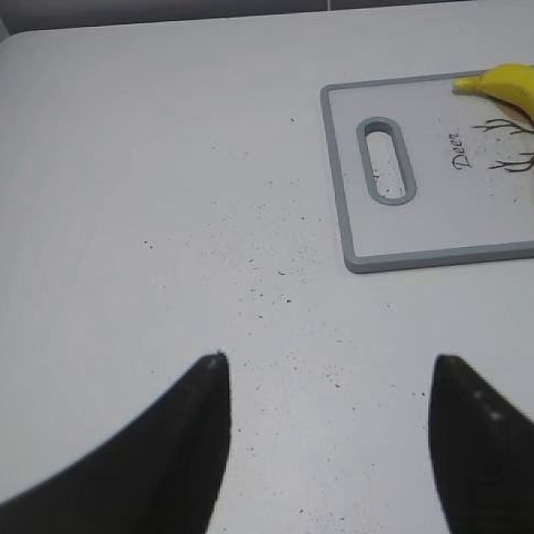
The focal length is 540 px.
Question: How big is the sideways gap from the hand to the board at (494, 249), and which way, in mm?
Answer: 125 mm to the right

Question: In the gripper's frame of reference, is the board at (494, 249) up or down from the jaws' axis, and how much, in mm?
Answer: 69 mm down

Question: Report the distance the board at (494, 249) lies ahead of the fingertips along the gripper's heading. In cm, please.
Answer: 27.9 cm

